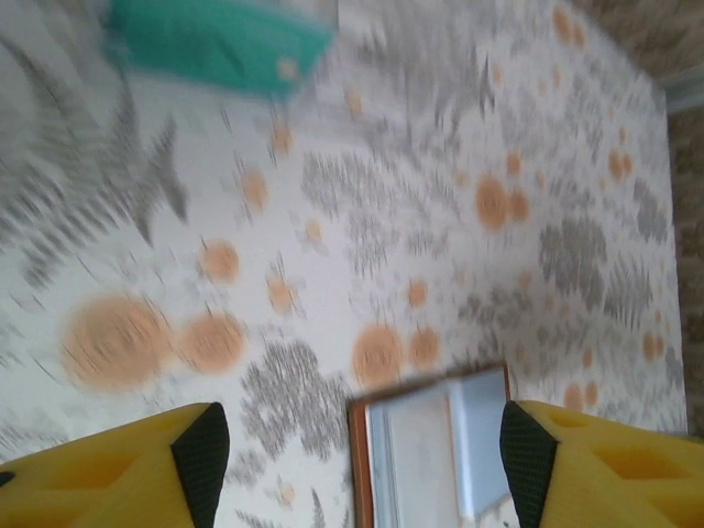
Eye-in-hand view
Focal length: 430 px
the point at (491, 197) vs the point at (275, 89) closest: The point at (275, 89)
